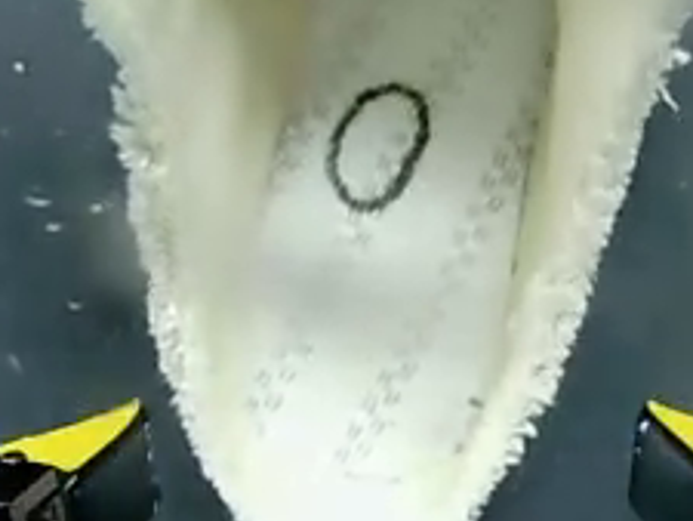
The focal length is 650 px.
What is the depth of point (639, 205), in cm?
16.7
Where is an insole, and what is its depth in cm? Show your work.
Pixel: (374, 322)
Opposite edges: (291, 124), (529, 158)
Apparent span = sqrt((529 - 291)**2 + (158 - 124)**2) = 240 px
Actual span ~ 5.9 cm
Depth = focal length * actual span / apparent span = 650 * 5.9 / 240 = 16.0 cm
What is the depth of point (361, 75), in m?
0.161
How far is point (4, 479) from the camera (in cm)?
6.9
